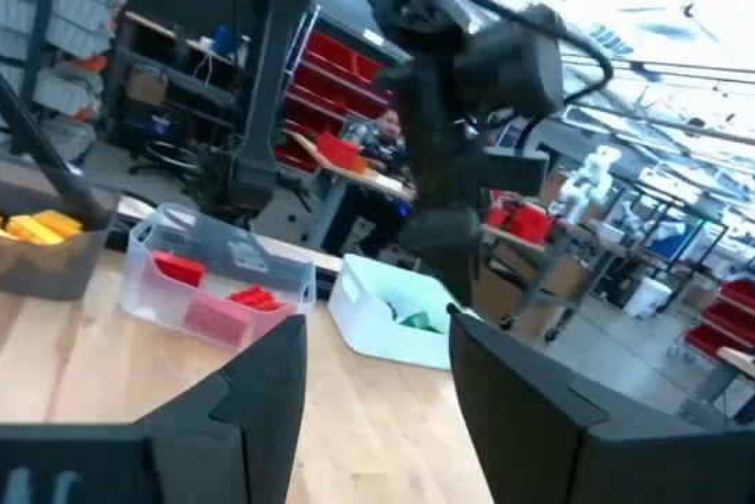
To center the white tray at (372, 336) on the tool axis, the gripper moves 3.5 cm right and 22.9 cm down.
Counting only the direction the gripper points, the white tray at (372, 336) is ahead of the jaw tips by 38.4 cm.
